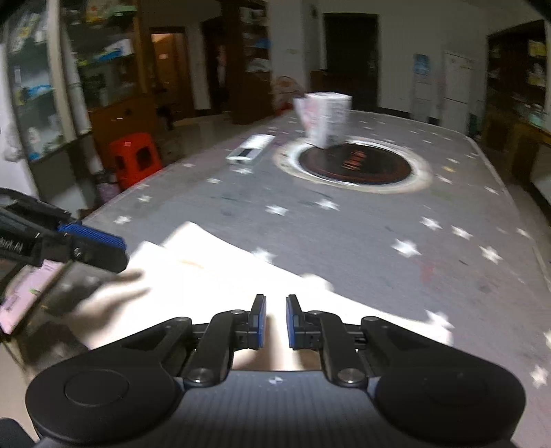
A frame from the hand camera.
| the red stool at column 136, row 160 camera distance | 173 cm |
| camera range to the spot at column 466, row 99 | 284 cm |
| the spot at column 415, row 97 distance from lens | 350 cm |
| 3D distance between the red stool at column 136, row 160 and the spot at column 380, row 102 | 422 cm |
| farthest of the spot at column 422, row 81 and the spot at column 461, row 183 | the spot at column 422, row 81 |
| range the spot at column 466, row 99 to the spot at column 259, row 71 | 347 cm |
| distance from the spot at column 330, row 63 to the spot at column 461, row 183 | 475 cm |
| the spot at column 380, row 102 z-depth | 396 cm |
